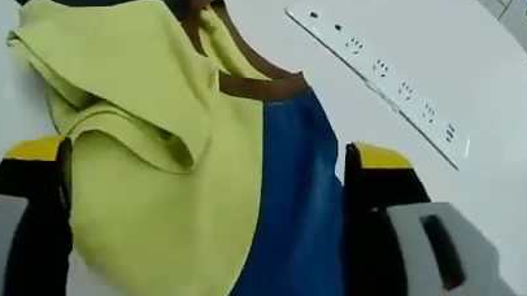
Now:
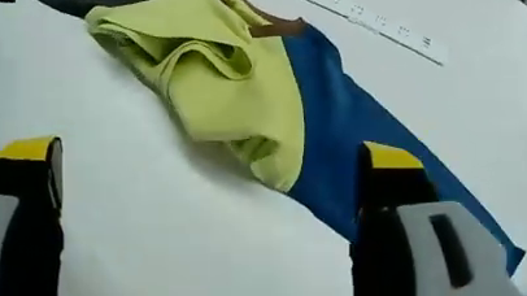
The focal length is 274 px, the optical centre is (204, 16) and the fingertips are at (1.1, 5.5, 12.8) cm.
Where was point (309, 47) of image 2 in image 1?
[298, 125]
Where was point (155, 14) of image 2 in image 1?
[81, 39]
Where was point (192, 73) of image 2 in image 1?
[104, 152]
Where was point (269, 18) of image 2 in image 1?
[257, 64]
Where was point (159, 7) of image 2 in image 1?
[92, 26]
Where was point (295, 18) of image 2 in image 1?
[294, 71]
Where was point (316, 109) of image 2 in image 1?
[277, 235]
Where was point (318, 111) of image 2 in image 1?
[276, 237]
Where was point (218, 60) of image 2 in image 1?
[147, 142]
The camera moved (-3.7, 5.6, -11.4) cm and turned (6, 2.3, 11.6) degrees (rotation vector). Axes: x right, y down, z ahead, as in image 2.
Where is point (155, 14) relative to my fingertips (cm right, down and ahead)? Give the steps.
Same point in image 1: (81, 39)
Lens distortion: small
Corrected for the turn = (81, 39) rotated by (-6, -2.3, -11.6) degrees = (75, 95)
Disparity in y = 95 − 14 = 81 px
Pixels from centre = 95 − 16 = 79 px
Depth = (focal length × move down − pixels from centre × move ahead) / disparity = (274 × 5.6 − 79 × (-11.4)) / 81 = (1534.4 − (-900.6)) / 81 = 2435 / 81 = 30.1 cm
Right of the camera = (x − centre x) × depth / focal length = (155 − 204) × 30.1 / 274 = -5.4 cm
Down from the camera = (y − centre y) × depth / focal length = (14 − 16) × 30.1 / 274 = -0.2 cm
From the fingertips = (right, down, depth) − fingertips = (-5.4, -0.2, 30.1) − (1.1, 5.5, 12.8) = (-6.5, -5.7, 17.3) cm
Between the fingers? no
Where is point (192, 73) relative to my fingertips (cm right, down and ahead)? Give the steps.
Same point in image 1: (104, 152)
Lens distortion: too large to triangulate
Estimated depth ≈ 25.1 cm
Right of the camera = (x − centre x) × depth / focal length = (192 − 204) × 25.1 / 274 = -1.1 cm
Down from the camera = (y − centre y) × depth / focal length = (73 − 16) × 25.1 / 274 = 5.2 cm
From the fingertips = (right, down, depth) − fingertips = (-1.1, 5.2, 25.1) − (1.1, 5.5, 12.8) = (-2.2, -0.3, 12.3) cm
Between the fingers? no
